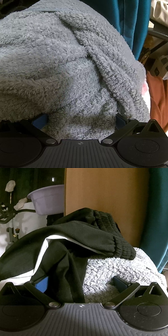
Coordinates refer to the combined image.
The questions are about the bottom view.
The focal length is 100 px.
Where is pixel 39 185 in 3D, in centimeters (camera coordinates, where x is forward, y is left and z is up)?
(101.3, 62.3, 95.3)

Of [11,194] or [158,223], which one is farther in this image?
[11,194]

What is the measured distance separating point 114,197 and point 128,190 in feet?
0.182

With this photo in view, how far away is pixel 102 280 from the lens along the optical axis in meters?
0.128

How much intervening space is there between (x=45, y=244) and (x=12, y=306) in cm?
8.9

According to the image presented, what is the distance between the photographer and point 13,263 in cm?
10.9

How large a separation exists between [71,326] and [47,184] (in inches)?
58.37

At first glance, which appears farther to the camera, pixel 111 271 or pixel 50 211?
pixel 50 211

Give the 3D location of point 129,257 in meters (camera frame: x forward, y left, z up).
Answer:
(0.158, -0.080, -0.009)

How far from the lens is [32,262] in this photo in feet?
0.375

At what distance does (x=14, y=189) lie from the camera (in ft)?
2.972

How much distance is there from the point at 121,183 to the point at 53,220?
525 mm

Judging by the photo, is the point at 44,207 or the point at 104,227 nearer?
the point at 104,227

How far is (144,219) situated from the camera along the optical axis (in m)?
0.262

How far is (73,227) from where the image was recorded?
0.140 meters

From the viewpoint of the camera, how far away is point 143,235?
0.272 metres

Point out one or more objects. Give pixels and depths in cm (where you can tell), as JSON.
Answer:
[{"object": "wooden panel", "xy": [107, 200], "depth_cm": 27.1}, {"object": "black sweatshirt", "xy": [68, 240], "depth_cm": 13.7}, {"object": "teal curtain", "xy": [162, 206]}]

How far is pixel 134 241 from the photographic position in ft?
1.018
